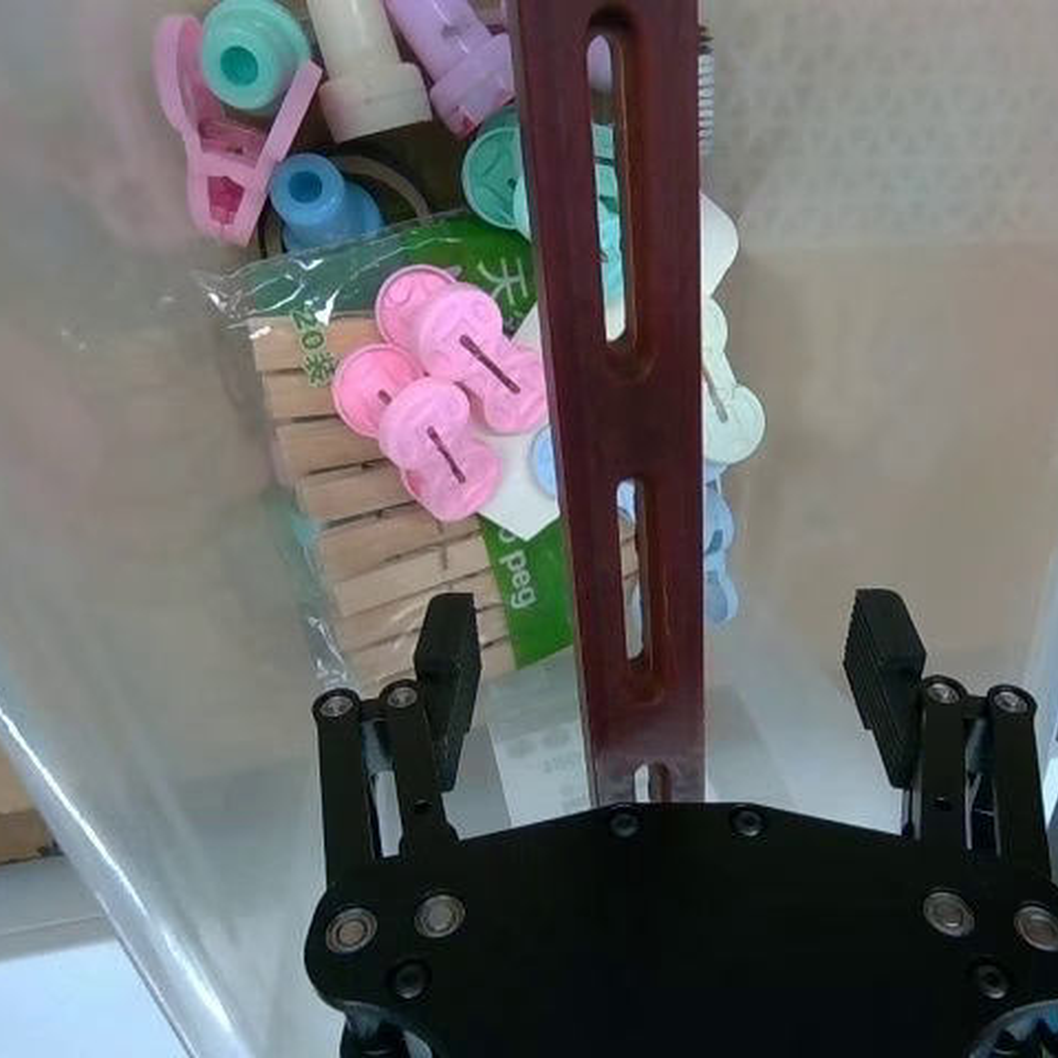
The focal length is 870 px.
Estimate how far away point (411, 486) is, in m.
0.243
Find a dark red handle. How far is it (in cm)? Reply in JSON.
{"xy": [609, 397], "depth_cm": 10.7}
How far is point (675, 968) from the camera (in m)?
0.103
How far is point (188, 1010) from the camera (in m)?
0.164
